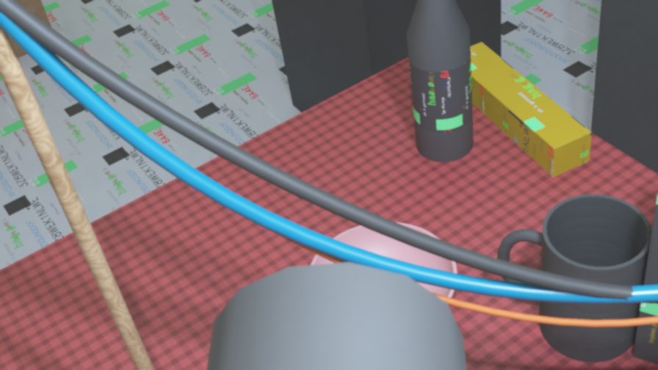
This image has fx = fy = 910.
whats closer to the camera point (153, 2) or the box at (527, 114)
Of point (153, 2) and the box at (527, 114), the camera is closer to the box at (527, 114).
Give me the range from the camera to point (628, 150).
Point (628, 150) sits 136.5 cm from the camera.
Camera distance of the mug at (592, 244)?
The camera is separated from the mug at (592, 244) by 75.3 cm.
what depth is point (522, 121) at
The picture puts point (522, 121) at a depth of 91.1 cm.
